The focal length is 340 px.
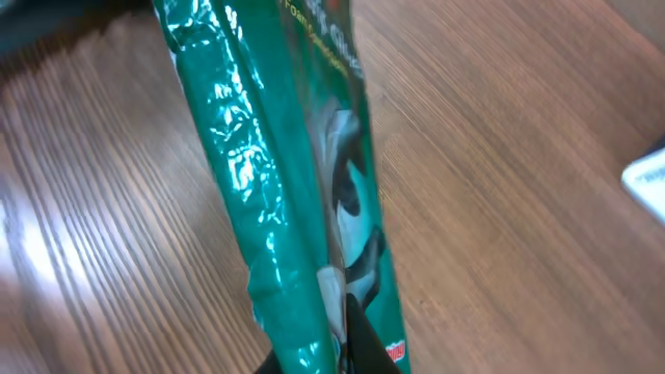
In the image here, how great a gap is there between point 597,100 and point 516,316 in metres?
0.239

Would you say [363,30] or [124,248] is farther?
[363,30]

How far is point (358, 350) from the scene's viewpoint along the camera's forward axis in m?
0.062

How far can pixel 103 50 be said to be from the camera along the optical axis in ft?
1.111

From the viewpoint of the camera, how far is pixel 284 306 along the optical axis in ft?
0.202

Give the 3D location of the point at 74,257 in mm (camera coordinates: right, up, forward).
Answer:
(-218, -61, 285)

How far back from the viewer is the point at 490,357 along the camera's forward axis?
27.6 cm

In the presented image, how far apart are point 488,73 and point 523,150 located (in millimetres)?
88

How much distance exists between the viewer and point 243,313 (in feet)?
0.913

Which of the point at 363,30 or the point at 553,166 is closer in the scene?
the point at 553,166

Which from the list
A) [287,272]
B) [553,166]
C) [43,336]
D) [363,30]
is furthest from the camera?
[363,30]

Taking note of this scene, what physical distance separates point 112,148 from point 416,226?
289mm

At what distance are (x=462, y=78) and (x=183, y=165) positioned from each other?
11.39 inches

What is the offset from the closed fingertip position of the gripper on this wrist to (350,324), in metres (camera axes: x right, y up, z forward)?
(0.005, 0.005, -0.022)

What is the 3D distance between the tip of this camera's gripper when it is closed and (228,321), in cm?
21.3

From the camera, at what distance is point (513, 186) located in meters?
0.316

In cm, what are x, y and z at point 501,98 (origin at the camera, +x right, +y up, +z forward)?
(17.5, 8.9, 34.1)

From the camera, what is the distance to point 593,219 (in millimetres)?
311

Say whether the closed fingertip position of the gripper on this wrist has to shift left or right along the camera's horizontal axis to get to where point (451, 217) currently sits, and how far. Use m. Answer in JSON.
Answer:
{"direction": "right", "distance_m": 0.111}

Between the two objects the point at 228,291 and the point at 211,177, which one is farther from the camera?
the point at 211,177

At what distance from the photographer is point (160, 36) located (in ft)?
1.131

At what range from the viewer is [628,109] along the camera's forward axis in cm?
34.3

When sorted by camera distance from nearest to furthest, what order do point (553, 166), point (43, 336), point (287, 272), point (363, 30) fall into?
point (287, 272)
point (43, 336)
point (553, 166)
point (363, 30)

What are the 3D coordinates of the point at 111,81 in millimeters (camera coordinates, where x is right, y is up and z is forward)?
(-215, 103, 330)

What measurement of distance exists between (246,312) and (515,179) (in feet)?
0.894

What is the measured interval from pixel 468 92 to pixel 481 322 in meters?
0.218

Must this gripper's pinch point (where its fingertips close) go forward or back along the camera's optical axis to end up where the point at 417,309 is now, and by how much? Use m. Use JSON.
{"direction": "forward", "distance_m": 0.189}
